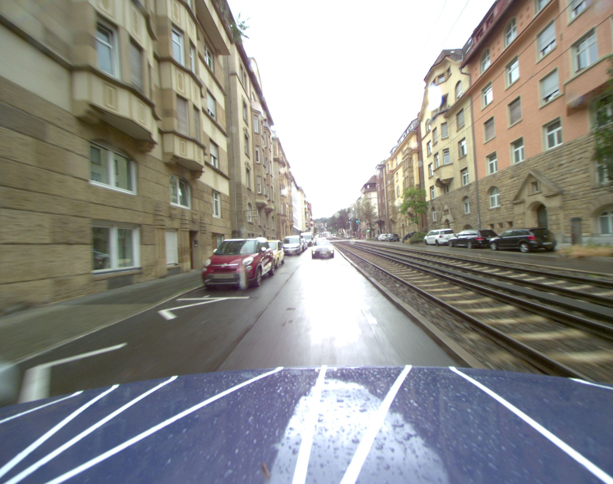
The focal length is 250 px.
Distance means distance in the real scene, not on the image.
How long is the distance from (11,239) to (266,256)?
6.20 metres

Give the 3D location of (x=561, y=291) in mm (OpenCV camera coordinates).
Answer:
(6876, 1330, 6205)

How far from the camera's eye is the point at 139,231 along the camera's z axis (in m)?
9.80

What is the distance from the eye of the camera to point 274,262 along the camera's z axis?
1119cm

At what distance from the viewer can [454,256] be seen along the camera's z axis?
46.1ft

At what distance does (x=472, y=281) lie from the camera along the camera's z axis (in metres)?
7.35

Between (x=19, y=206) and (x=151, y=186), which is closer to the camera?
(x=19, y=206)

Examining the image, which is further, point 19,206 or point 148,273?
point 148,273

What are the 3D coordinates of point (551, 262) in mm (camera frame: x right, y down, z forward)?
(11153, 936, 10508)

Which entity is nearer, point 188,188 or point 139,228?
point 139,228

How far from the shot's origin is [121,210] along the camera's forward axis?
353 inches

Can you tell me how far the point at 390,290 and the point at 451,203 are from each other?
28601 millimetres

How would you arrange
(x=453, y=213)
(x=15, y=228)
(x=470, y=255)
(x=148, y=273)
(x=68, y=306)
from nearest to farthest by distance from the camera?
(x=15, y=228), (x=68, y=306), (x=148, y=273), (x=470, y=255), (x=453, y=213)

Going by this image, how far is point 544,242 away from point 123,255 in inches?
820

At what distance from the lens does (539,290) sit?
19.0 ft

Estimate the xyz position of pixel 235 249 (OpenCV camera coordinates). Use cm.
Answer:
(-240, 25, 889)

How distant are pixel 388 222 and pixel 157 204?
5648 centimetres

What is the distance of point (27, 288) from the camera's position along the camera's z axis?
246 inches

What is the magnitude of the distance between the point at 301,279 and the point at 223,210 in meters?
10.1

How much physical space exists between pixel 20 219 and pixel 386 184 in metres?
62.7

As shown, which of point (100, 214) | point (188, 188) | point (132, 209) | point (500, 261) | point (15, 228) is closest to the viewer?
point (15, 228)

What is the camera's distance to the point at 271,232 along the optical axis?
33.1 m

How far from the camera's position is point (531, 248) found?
1329cm
